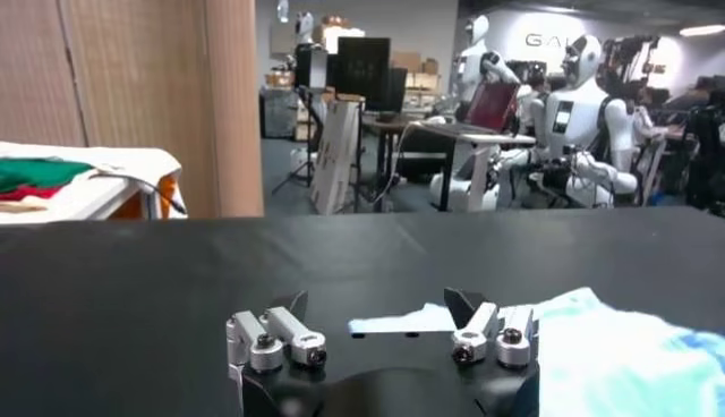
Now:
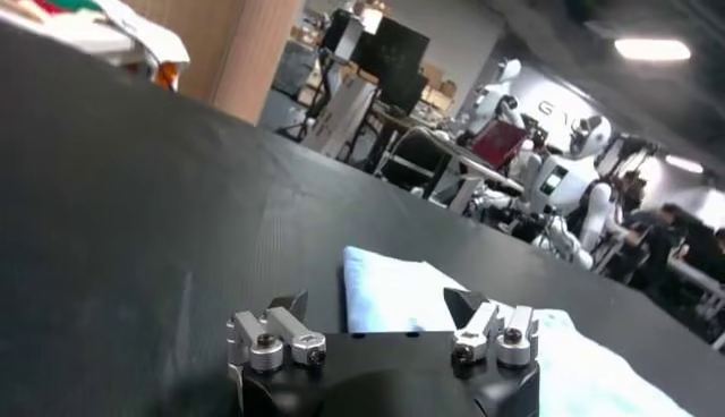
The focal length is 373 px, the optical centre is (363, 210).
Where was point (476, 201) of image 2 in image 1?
[495, 167]
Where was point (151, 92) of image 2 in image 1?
[149, 231]
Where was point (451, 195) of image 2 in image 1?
[470, 170]
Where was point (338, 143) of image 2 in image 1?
[344, 168]
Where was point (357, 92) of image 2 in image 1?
[343, 114]
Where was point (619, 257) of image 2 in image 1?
[668, 156]
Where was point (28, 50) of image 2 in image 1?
[41, 246]
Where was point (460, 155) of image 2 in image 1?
[461, 134]
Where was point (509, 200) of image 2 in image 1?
[527, 152]
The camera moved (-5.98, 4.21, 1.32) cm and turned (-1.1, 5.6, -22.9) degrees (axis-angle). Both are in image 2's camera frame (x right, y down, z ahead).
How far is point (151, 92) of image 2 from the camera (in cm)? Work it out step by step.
In image 1: (149, 231)
Lens distortion: small
Corrected for the turn = (149, 231) rotated by (1.1, -5.6, 22.9) degrees = (109, 127)
Disparity in x = 109 − 151 = -42 px
Pixels from centre = 109 − 363 = -254 px
Depth = (focal length × move right − pixels from centre × move ahead) ÷ disparity = (373 × (-5.98) − (-254) × 1.32) ÷ (-42) = (-2230.54 − (-335.28)) ÷ (-42) = -1895.26 ÷ (-42) = 45.1 cm
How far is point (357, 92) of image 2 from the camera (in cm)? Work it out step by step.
In image 1: (343, 114)
Lens distortion: small
Corrected for the turn = (343, 114) rotated by (1.1, -5.6, 22.9) degrees = (348, 99)
Disparity in x = 348 − 357 = -9 px, too small to triangulate
Depth ≈ 240.8 cm
